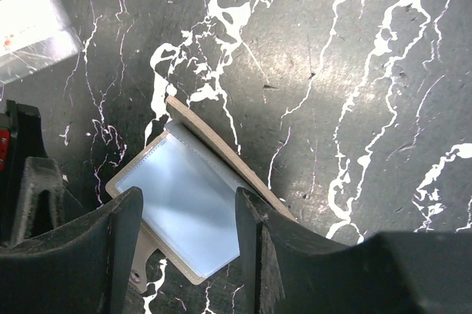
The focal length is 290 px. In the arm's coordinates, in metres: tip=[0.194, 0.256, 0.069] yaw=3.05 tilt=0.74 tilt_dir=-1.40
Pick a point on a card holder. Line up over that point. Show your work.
Card holder: pixel (185, 203)
Where the gripper would land: (205, 174)
Offset right in the image ≈ -0.015 m
Offset up in the image ≈ -0.021 m
Image right, in the arm's axes = (cos(yaw), sin(yaw)) = (cos(3.05), sin(3.05)) = (-0.996, 0.091)
Image up, in the arm's axes = (-sin(yaw), cos(yaw)) = (-0.091, -0.996)
Move = offset right × image right + offset up × image up = -0.015 × (-0.996, 0.091) + (-0.021) × (-0.091, -0.996) = (0.017, 0.020) m
Goal = tip + move = (0.194, 0.256) + (0.017, 0.020) = (0.211, 0.276) m
Length of the move = √(0.017² + 0.020²) = 0.026 m
Already lined up (within 0.02 m)? 0.026 ≥ 0.02, so no
